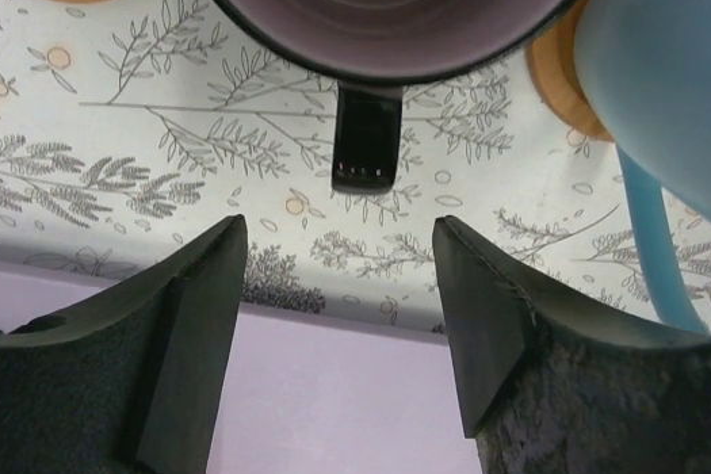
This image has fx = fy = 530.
1. how much do we shift the wrist sideways to center the fingers on the pale blue cup
Right: 0.08 metres.
2. 0.03 metres forward along the gripper axis — would that still leave it short of the pale blue cup?
No.
